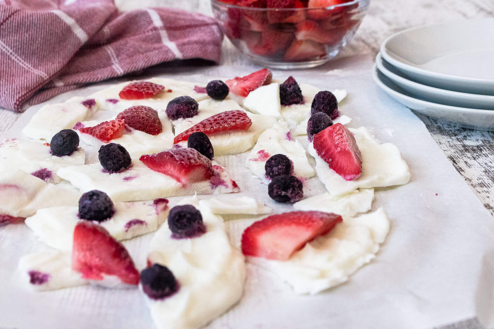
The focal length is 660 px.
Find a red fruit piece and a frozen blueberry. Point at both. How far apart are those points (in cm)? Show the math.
Red fruit piece: pixel (286, 232), depth ≈ 24.1 cm
Frozen blueberry: pixel (158, 281), depth ≈ 22.1 cm
Difference in the image plane ≈ 4.6 cm
Depth difference = 24.1 - 22.1 = 2.0 cm
Total distance = sqrt(difference in the image plane^2 + depth difference^2) = sqrt(4.6^2 + 2.0^2) = 5.0 cm
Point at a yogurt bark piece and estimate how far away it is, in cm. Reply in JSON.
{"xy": [142, 183], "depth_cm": 27.9}
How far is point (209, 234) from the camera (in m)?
0.247
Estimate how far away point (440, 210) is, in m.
0.265
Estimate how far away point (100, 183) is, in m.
0.278
